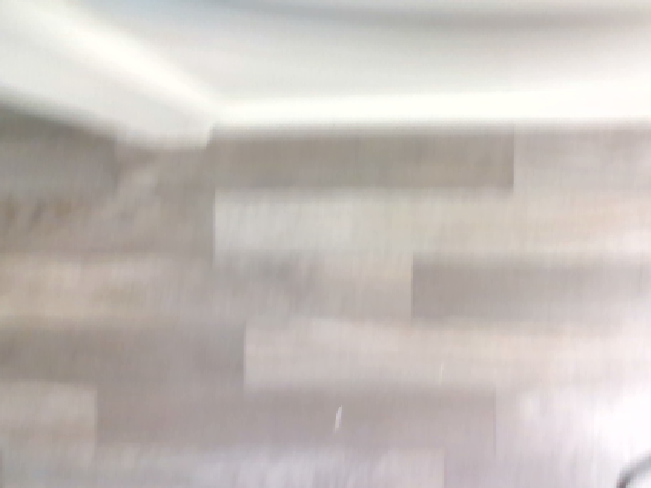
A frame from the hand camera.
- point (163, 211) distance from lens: 93 centimetres
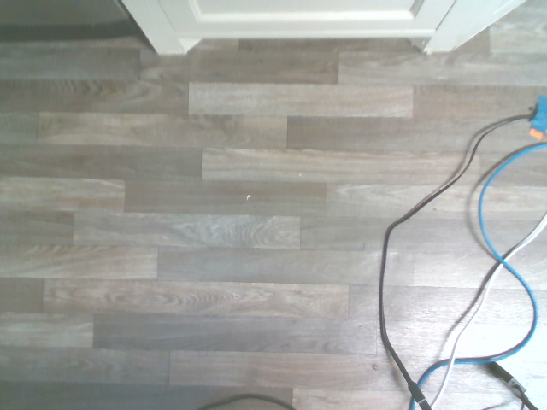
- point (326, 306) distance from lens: 98 centimetres
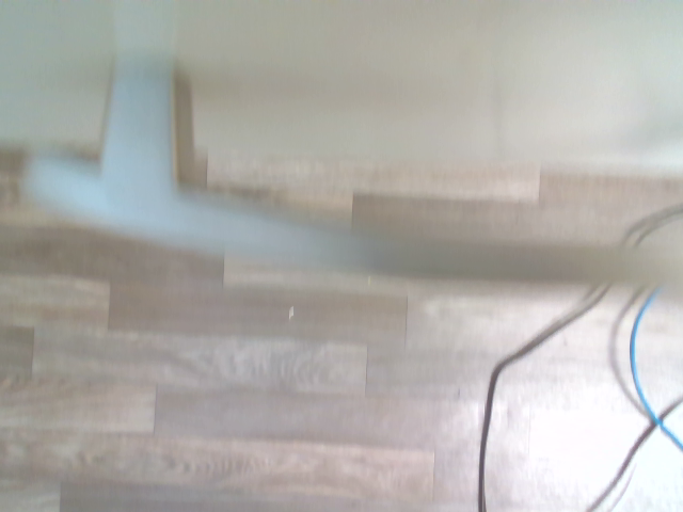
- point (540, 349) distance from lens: 84 centimetres
